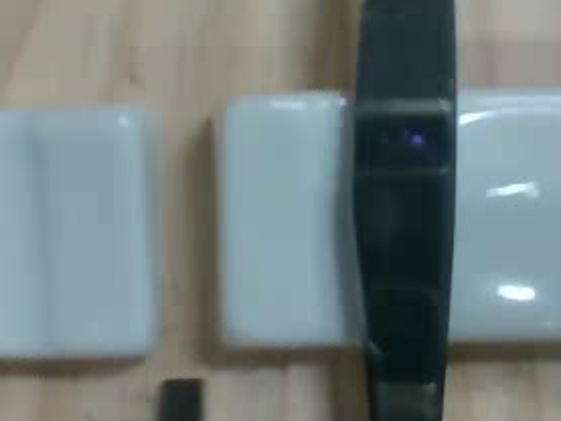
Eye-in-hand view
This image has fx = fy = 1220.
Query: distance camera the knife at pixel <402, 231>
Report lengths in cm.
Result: approx. 21.0 cm
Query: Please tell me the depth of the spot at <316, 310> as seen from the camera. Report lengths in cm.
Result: approx. 21.3 cm
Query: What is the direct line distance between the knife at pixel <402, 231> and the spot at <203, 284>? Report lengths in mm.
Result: approx. 40 mm
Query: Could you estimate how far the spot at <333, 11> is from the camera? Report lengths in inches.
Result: approx. 9.1 in
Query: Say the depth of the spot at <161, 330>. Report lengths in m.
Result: approx. 0.227 m
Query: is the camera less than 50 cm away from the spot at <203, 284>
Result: yes
